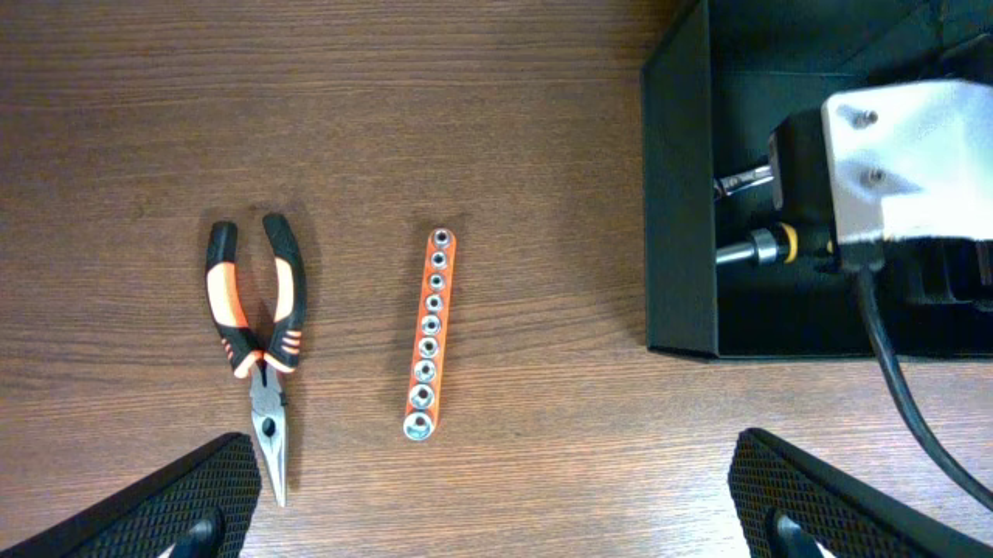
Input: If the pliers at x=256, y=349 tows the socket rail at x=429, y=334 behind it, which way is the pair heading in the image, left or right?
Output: left
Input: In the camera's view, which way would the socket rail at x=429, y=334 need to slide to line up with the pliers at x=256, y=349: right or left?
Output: left
